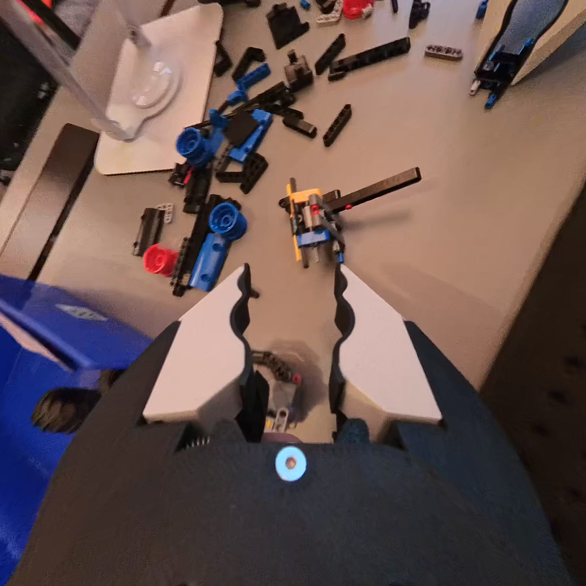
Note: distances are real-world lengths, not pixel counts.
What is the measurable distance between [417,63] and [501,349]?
9.79 inches

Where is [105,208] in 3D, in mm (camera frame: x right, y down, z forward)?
(-243, -109, 319)

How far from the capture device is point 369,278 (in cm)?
20.2

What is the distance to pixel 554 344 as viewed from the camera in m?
0.145

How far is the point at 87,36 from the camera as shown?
1.306ft

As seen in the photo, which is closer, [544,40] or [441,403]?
[441,403]

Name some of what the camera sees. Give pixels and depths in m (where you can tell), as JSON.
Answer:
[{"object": "long black beam", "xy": [382, 187], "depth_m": 0.178}, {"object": "grey table", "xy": [428, 133], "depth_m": 0.205}, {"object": "blue bin", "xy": [36, 358]}]

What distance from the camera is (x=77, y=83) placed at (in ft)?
0.778

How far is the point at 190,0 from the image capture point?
33.0 cm

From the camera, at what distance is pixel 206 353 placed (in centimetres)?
7.9

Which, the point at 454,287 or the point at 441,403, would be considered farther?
the point at 454,287

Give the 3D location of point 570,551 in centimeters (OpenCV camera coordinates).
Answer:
(14.5, 13.6, 12.9)

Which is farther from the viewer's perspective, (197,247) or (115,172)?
(115,172)

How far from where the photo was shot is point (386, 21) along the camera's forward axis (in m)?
0.233

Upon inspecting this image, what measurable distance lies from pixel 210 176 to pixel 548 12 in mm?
311

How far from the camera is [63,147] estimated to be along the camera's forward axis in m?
0.370

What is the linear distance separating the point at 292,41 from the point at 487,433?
370mm

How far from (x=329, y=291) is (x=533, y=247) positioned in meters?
0.144
